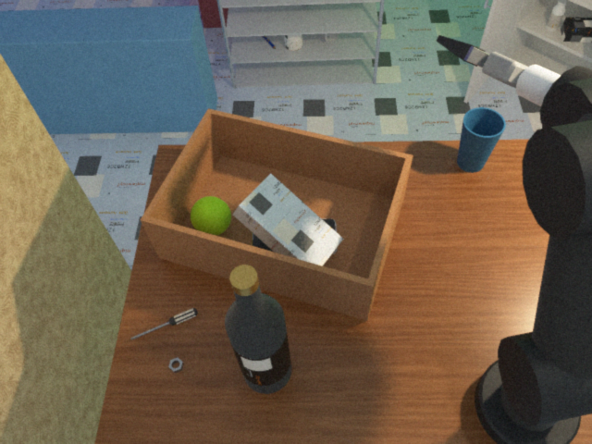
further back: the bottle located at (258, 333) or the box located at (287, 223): box
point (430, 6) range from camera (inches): 103.4
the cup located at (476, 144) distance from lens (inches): 37.8
